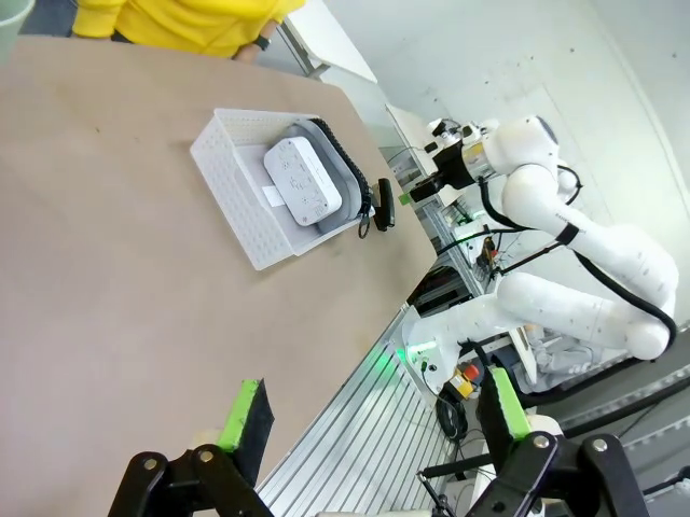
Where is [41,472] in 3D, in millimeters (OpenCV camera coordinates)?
(-234, 159, 201)

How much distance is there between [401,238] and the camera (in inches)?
37.50

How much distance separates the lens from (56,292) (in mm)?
278

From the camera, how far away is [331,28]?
1441 mm

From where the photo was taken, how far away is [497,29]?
2.970 meters

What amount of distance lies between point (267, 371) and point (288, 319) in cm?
8.7

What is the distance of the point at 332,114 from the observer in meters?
0.949

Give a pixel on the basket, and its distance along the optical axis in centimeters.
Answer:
[243, 206], 47.3 centimeters

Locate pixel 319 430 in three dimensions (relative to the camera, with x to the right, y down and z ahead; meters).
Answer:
(-0.047, 0.296, 0.656)

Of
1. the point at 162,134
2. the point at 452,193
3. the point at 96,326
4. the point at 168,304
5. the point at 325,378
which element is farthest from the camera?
the point at 452,193

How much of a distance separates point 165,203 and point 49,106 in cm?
19.0

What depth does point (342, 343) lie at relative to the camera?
0.587 metres

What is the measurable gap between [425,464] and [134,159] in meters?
0.900

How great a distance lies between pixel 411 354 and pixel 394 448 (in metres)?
0.270

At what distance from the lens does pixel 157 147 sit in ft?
1.460

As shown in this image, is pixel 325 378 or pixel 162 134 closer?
pixel 162 134

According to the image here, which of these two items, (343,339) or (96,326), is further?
(343,339)

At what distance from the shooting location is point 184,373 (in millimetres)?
357
